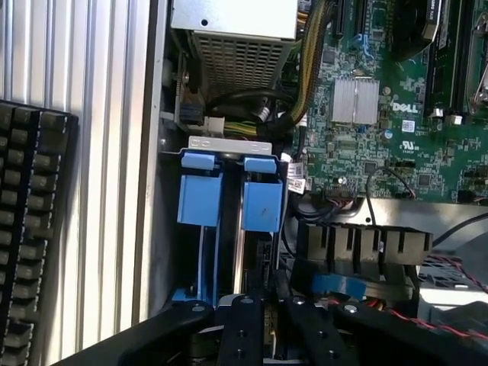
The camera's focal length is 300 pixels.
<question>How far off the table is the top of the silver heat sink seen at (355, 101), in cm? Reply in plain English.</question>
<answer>Its top is 2.5 cm up.</answer>
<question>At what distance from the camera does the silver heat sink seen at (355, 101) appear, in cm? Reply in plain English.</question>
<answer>The depth is 29.1 cm.</answer>
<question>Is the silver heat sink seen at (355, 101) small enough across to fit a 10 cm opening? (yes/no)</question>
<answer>Yes.</answer>
